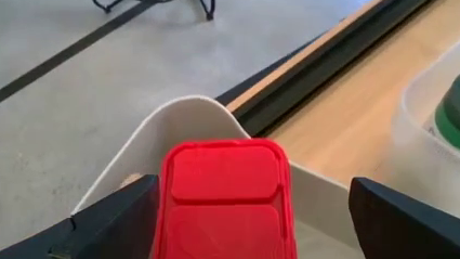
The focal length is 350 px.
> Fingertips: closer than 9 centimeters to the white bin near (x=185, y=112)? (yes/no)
Yes.
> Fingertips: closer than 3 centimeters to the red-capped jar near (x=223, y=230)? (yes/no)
Yes.
